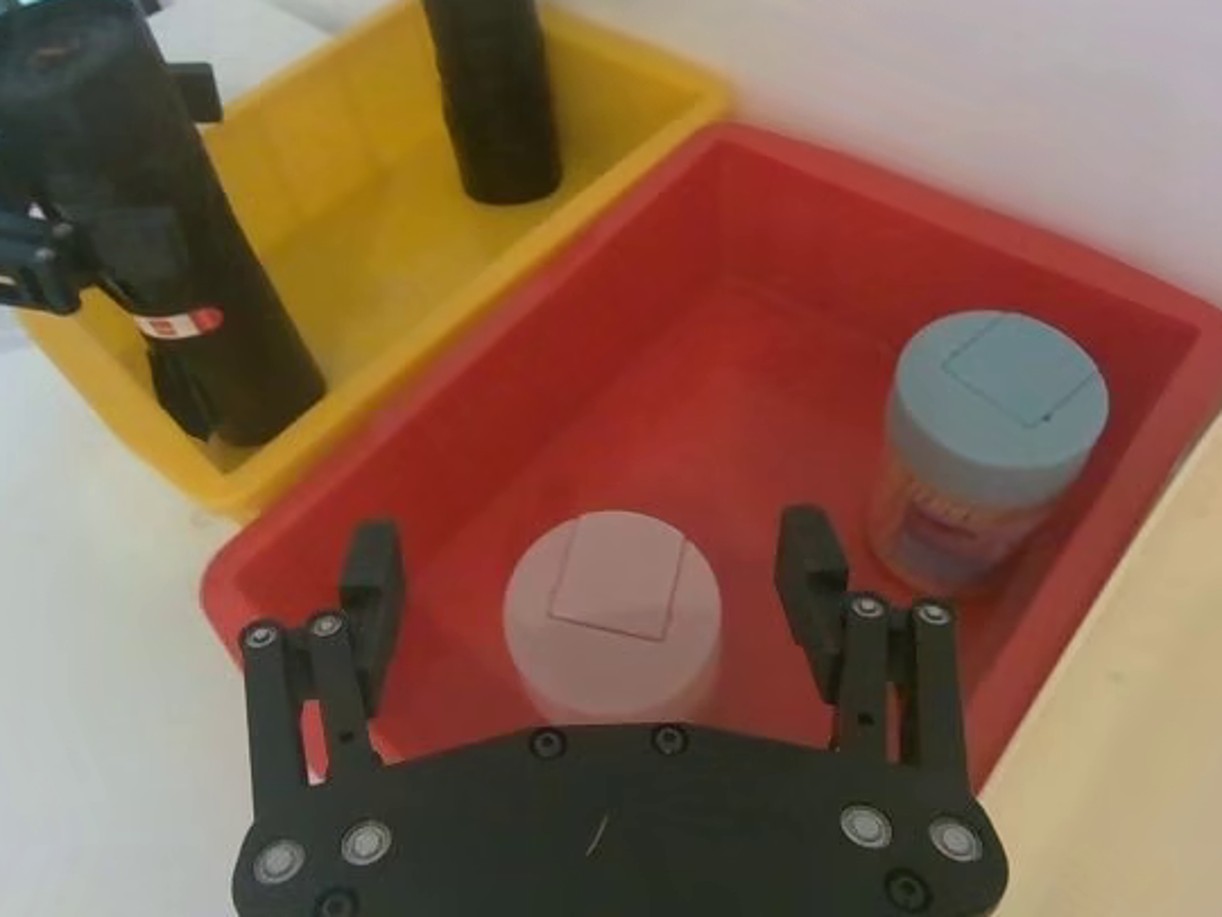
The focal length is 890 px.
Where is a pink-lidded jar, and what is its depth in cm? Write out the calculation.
Position in the image: (609, 619)
Endpoints: (505, 616), (720, 616)
Size in pixels = 720 - 505 = 215 px
Physical size ≈ 4.8 cm
Depth = focal length × physical size / size in pixels = 890 × 4.8 / 215 = 19.9 cm
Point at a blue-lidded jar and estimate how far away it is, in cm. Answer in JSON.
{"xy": [987, 440], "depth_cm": 21.1}
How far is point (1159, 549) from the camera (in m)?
0.259
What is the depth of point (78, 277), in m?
0.235
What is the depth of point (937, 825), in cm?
9.9
